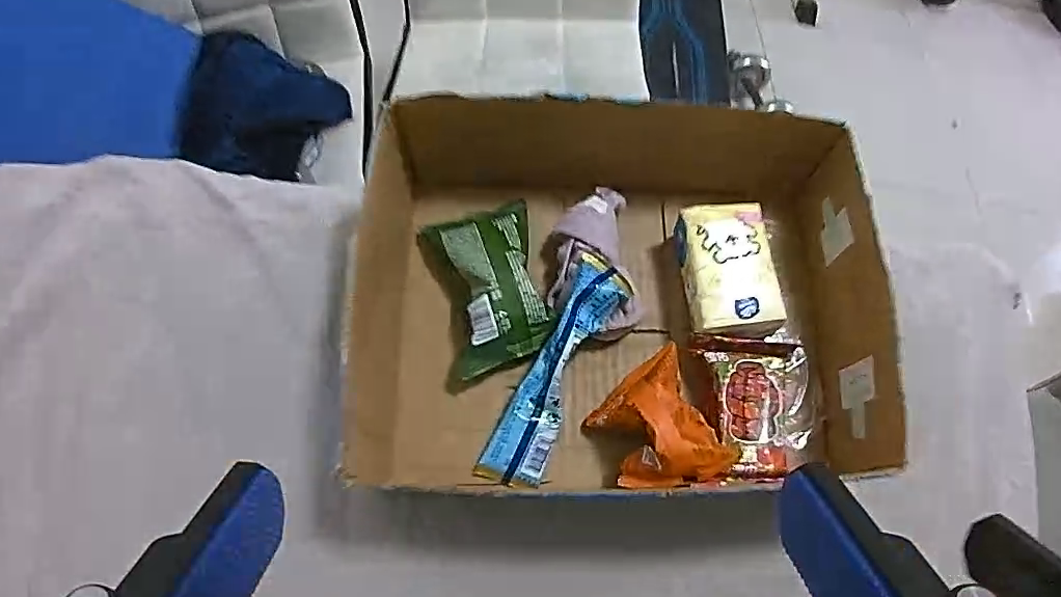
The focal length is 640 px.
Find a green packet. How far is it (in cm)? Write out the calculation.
Position in the image: (486, 286)
Edge pixels: (468, 216), (507, 368)
Size in pixels = sqrt((507 - 468)^2 + (368 - 216)^2) = 157 px
Real size: about 11.4 cm
Depth = focal length * real size / size in pixels = 640 * 11.4 / 157 = 46.5 cm
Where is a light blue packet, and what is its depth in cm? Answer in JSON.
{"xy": [548, 389], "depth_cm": 40.8}
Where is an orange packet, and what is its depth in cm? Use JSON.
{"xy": [657, 418], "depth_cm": 37.5}
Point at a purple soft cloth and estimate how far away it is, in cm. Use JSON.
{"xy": [592, 244], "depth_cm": 43.9}
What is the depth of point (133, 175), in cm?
51.0
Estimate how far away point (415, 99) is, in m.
0.409
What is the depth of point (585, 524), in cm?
40.6
